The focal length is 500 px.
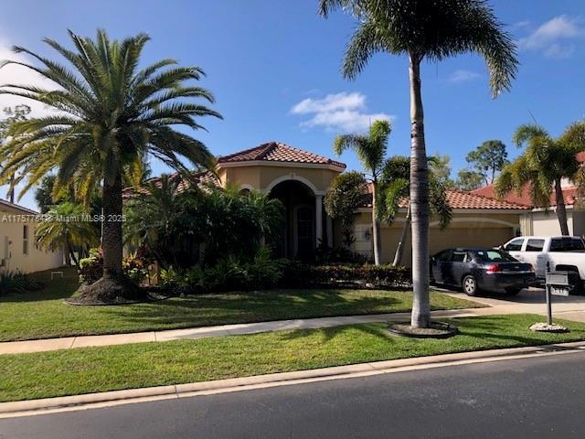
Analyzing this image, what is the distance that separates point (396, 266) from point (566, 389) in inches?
400

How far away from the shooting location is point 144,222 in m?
16.1

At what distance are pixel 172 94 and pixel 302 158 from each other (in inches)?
275

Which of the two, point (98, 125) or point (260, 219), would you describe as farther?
point (260, 219)

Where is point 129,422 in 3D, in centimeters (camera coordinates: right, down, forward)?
(-175, 217, 534)

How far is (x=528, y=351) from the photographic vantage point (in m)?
8.33

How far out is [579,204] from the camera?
2055 cm

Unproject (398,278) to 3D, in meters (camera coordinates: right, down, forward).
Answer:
(3.41, 1.90, 16.05)

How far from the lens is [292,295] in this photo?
46.2ft

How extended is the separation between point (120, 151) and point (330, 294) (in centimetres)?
704

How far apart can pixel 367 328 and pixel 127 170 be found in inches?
375

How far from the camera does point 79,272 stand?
1742 cm

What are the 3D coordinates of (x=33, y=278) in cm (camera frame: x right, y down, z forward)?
(-1118, 254, 2144)

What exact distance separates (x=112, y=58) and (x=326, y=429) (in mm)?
12227

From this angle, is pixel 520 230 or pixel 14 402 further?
pixel 520 230

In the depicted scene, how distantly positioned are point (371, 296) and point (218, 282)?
4.61m

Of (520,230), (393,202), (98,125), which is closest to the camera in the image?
(98,125)

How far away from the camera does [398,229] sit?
2139cm

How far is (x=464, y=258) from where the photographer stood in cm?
1599

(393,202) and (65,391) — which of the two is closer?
(65,391)

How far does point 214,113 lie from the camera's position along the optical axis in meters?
15.1

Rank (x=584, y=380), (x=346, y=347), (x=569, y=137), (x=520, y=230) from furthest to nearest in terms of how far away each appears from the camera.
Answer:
(x=520, y=230)
(x=569, y=137)
(x=346, y=347)
(x=584, y=380)

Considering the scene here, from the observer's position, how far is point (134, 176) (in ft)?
52.1
